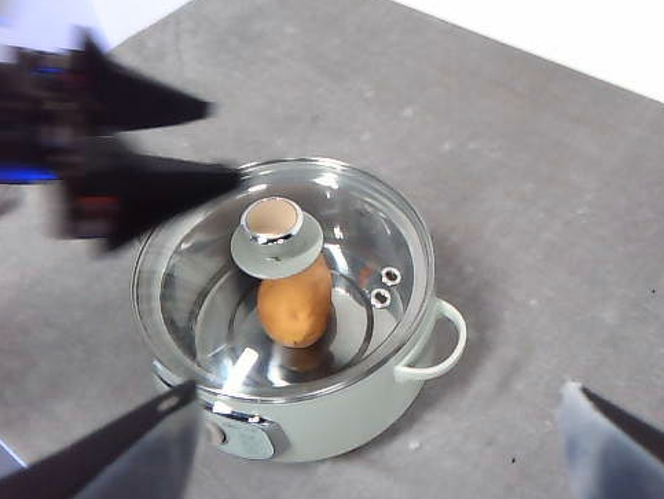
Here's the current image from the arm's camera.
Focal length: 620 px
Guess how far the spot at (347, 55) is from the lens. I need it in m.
0.897 metres
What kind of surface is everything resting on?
It is a flat, mottled grey surface, like a tabletop.
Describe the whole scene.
A pale green pot with a clear glass lid sits on a grey surface, with a rounded orange-brown item visible inside. A blurry dark gripper reaches in from the left, near the lid's knob. The tips of another gripper show at the bottom corners of the view.
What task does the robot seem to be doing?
Handling a cooking pot's lid
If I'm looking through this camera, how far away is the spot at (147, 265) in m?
0.517 metres
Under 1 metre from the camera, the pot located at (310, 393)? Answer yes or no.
yes
